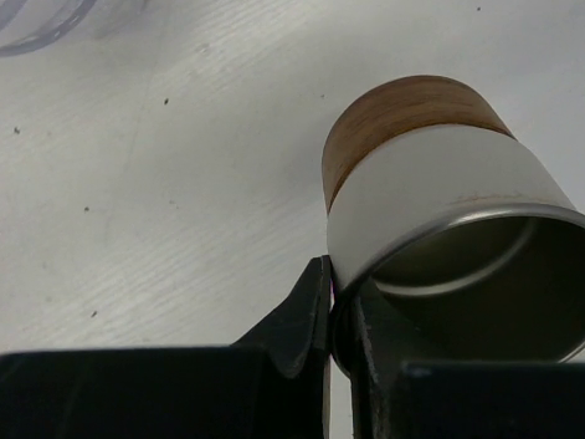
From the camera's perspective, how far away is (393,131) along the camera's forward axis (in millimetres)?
132

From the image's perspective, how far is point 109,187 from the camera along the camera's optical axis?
0.866 feet

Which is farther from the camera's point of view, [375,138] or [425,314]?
[425,314]

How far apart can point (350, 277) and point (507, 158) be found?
48 mm

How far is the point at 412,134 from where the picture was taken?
12.5cm

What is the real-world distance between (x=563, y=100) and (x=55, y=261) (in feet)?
0.956

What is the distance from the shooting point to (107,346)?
11.49 inches

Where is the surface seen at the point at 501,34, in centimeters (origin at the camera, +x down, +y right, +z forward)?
(-9.8, 11.0, 24.4)

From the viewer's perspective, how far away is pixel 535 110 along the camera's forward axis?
25.6 cm

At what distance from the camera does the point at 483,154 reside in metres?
0.114

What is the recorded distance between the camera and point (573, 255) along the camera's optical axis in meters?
0.134

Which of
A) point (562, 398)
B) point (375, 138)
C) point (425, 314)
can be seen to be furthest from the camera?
point (425, 314)

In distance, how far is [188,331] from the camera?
0.954ft

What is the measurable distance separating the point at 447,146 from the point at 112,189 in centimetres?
19.7

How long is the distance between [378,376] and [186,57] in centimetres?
21.3

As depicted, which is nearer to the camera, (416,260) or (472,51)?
(416,260)

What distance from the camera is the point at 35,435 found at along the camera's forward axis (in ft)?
0.110

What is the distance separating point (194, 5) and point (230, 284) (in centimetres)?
14.7

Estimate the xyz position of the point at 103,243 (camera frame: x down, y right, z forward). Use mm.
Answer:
(12, -100, 273)

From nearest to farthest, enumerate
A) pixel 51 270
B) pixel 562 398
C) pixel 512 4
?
pixel 562 398, pixel 512 4, pixel 51 270

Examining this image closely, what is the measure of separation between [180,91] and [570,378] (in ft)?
0.795

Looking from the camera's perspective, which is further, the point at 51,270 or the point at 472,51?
the point at 51,270

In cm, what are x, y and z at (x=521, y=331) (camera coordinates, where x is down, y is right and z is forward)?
(3.5, 7.1, 14.6)
